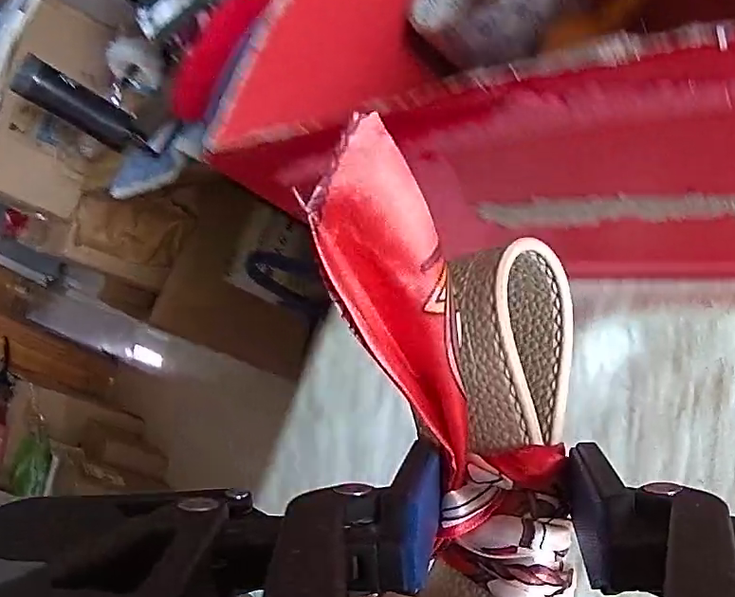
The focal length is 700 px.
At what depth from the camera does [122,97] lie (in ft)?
3.43

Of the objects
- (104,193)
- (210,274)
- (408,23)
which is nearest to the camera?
(408,23)

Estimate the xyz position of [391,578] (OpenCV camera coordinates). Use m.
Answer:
(0.002, 0.038, 0.093)

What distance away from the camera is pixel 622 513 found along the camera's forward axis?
93mm

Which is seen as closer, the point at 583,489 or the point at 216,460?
the point at 583,489

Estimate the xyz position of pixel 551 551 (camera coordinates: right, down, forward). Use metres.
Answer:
(0.033, 0.047, 0.123)

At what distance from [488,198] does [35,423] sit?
2.09 m

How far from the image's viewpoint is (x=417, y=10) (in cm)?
37.1

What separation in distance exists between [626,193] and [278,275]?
0.88 metres

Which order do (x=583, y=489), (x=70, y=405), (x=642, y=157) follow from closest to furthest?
(x=583, y=489)
(x=642, y=157)
(x=70, y=405)

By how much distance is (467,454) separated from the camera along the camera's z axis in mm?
121

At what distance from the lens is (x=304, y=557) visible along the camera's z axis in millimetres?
77

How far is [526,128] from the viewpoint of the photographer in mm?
184

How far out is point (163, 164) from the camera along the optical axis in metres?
0.80

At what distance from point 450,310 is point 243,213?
1.37 metres

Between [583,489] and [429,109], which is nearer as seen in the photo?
[583,489]

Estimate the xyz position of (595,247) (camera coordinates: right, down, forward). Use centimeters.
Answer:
(8.0, -1.8, 24.2)

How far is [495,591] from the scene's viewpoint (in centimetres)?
12.6

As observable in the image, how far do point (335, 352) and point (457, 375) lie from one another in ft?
0.91

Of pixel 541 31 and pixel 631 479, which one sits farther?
pixel 541 31

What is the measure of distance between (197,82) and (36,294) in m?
3.59

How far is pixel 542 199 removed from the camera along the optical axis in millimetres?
221

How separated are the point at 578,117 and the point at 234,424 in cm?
181.3
